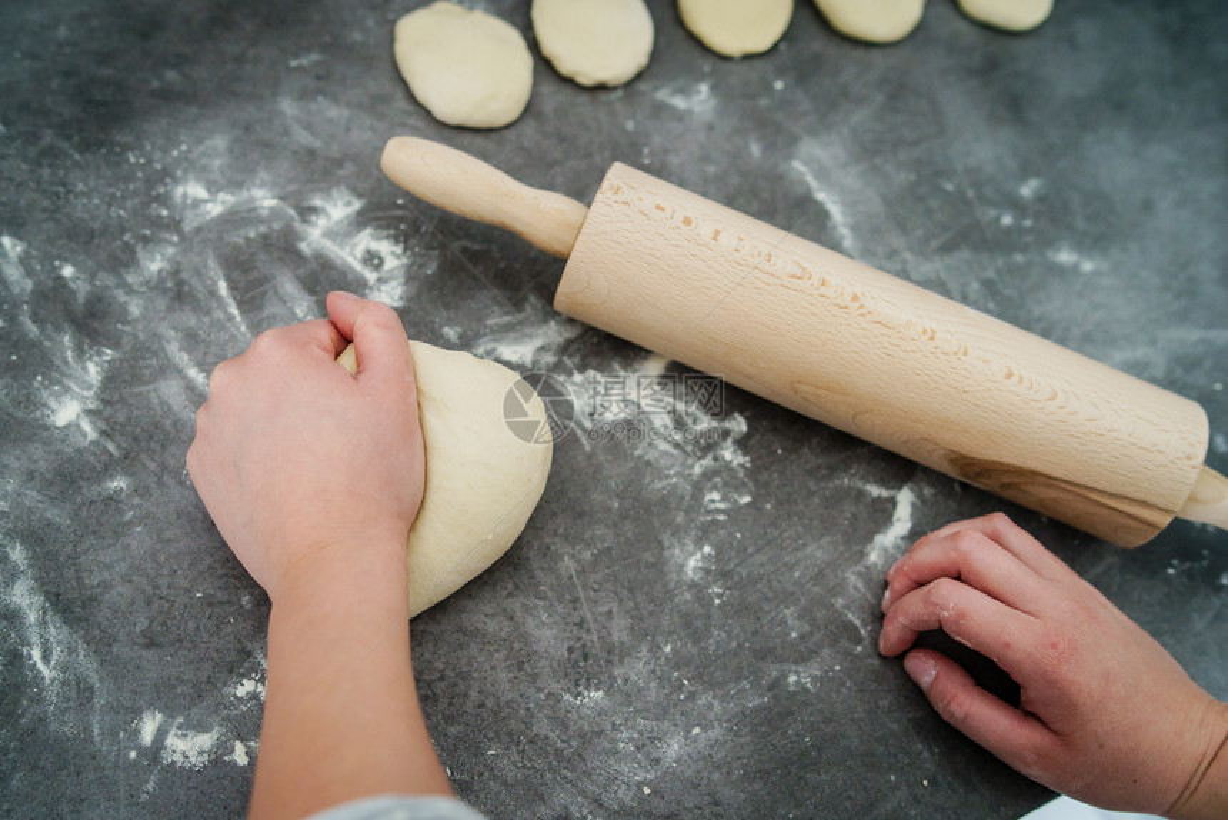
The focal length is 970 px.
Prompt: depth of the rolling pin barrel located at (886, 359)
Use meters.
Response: 0.356

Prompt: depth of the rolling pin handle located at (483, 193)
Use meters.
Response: 0.366

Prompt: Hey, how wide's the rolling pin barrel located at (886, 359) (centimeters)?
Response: 5.9

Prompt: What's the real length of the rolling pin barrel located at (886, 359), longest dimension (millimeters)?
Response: 246

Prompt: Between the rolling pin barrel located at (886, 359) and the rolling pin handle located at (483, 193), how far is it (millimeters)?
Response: 163

